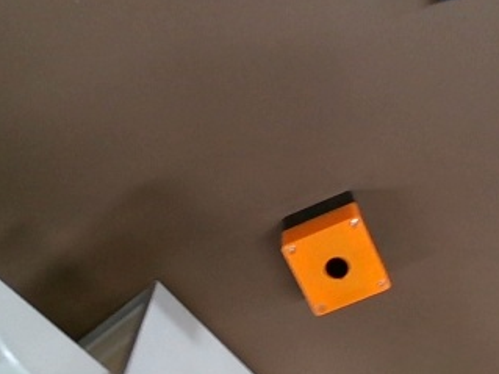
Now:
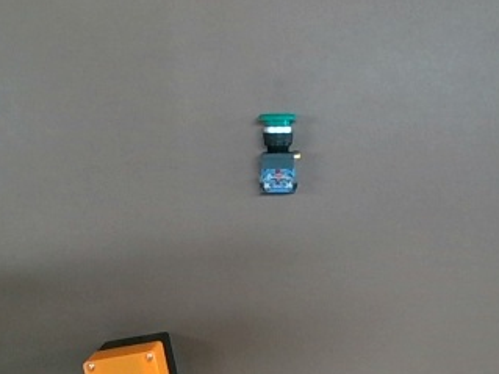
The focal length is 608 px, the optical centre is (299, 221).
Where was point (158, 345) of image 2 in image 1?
[354, 207]
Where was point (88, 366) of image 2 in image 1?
[288, 249]
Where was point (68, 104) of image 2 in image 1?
out of view
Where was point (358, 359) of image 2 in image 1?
out of view
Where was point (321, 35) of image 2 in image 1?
out of view
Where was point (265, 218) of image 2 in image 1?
[442, 30]
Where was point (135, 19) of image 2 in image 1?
out of view
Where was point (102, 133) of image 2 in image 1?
out of view
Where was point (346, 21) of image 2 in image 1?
out of view
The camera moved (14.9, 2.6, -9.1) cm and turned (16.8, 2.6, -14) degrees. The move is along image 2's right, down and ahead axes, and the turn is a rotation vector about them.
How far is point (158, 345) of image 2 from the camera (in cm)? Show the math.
Same point in image 1: (354, 207)
Lens distortion: small
Corrected for the turn = (354, 207) rotated by (-16.8, -2.6, 14) degrees = (307, 398)
Disparity in x = 307 - 158 = 149 px
Pixels from centre = 307 - 299 = 8 px
Depth = (focal length · move right - pixels from centre · move ahead) / disparity = (608 · 14.9 - 8 · (-9.1)) / 149 = (9059.2 - (-72.8)) / 149 = 9132 / 149 = 61.3 cm
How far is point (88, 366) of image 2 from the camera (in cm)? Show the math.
Same point in image 1: (288, 249)
Lens distortion: small
Corrected for the turn = (288, 249) rotated by (-16.8, -2.6, 14) degrees = (229, 427)
Disparity in x = 229 - 88 = 141 px
Pixels from centre = 229 - 299 = -70 px
Depth = (focal length · move right - pixels from centre · move ahead) / disparity = (608 · 14.9 - (-70) · (-9.1)) / 141 = (9059.2 - 637) / 141 = 8422.2 / 141 = 59.7 cm
